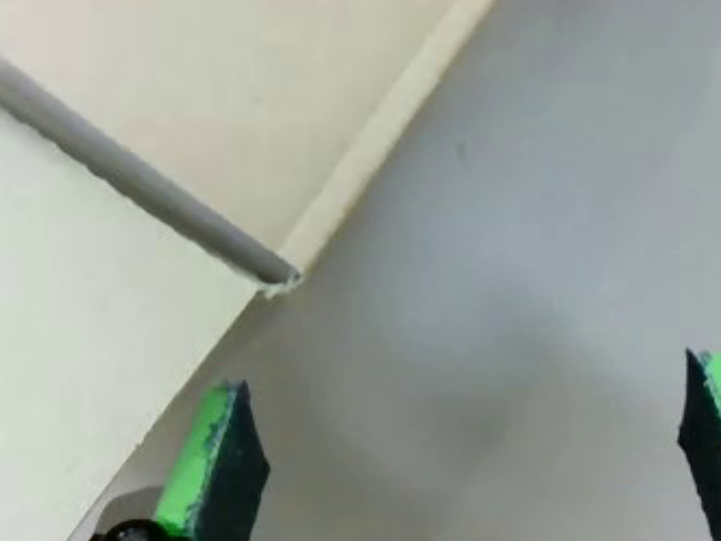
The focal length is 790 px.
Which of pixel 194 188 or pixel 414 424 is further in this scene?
pixel 414 424

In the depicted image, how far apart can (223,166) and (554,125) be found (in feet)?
0.484

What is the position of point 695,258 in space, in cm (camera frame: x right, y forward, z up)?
(11.5, 25.7, 0.3)

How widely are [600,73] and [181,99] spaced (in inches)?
6.56

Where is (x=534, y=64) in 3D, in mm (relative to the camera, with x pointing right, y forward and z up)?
(58, 256, 69)

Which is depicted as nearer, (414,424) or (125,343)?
(125,343)

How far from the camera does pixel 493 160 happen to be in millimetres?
255

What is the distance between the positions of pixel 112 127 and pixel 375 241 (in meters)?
0.124

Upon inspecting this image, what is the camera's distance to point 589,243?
0.256 meters

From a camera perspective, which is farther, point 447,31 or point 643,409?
point 643,409

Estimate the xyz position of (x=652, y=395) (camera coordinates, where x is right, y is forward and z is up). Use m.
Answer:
(0.098, 0.255, -0.044)

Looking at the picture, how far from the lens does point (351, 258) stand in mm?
253

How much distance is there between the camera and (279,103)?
0.142 meters

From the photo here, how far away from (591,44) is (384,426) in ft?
0.480

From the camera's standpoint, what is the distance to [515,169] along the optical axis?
0.837 ft

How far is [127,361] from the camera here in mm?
137

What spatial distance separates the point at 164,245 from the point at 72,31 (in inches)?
1.76

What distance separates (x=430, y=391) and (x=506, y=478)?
39mm

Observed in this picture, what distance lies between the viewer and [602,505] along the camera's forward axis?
10.01 inches

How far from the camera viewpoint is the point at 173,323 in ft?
0.458

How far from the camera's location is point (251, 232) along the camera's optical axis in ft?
0.468
